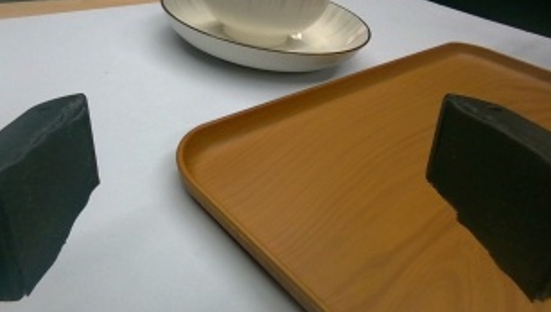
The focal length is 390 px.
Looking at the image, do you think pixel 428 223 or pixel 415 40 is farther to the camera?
pixel 415 40

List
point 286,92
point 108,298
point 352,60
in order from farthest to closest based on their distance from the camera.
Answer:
point 352,60 > point 286,92 > point 108,298

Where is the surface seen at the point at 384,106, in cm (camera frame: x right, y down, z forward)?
(7.9, -3.6, 29.0)

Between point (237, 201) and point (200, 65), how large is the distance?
5.94 inches

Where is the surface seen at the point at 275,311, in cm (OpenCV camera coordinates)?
(0.0, 5.5, 14.2)

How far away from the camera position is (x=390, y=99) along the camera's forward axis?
30.2 cm

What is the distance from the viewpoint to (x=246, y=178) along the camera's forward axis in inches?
7.66

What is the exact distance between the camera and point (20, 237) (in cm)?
6.1

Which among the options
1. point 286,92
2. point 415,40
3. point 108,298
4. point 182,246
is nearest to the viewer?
point 108,298

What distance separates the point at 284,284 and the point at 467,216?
72mm

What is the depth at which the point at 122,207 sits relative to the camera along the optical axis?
0.540 ft

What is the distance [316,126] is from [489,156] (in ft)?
0.549

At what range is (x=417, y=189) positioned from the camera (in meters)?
0.216

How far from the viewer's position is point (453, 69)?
38.6 cm

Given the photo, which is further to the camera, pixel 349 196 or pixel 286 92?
pixel 286 92

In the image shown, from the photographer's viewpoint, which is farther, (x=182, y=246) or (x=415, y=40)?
(x=415, y=40)

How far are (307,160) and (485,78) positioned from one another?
0.831ft

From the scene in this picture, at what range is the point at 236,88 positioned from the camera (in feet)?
0.898

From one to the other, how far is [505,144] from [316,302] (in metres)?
0.081

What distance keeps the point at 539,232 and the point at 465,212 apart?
0.019 m

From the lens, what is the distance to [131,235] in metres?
0.154

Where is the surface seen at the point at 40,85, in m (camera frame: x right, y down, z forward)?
(-0.146, -0.044, 0.227)

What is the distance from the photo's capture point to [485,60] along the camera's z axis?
1.360 feet
